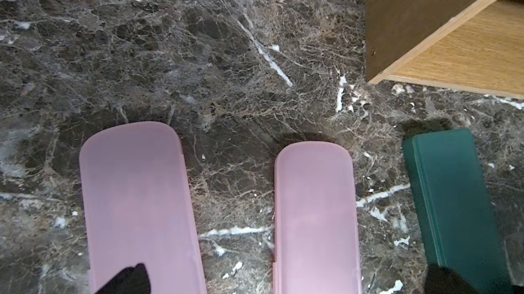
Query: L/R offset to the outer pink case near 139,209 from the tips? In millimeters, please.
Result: left: 119
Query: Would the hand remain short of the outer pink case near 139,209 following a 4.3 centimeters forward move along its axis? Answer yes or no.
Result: Yes
